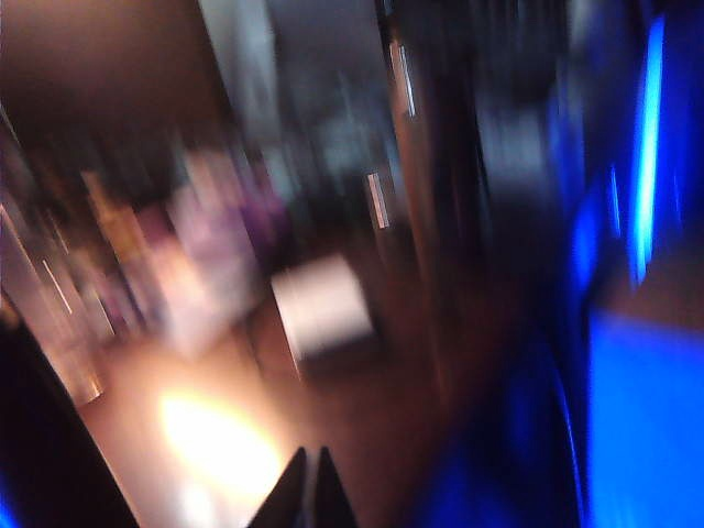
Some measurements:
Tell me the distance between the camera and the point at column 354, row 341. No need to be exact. 46 centimetres
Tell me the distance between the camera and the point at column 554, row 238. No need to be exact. 59 centimetres
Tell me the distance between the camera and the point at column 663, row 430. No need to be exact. 35 centimetres
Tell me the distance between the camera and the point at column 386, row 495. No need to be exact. 33 centimetres
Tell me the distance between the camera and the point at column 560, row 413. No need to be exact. 41 centimetres
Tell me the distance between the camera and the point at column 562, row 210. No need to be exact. 57 centimetres
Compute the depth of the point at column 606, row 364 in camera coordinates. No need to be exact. 36 centimetres
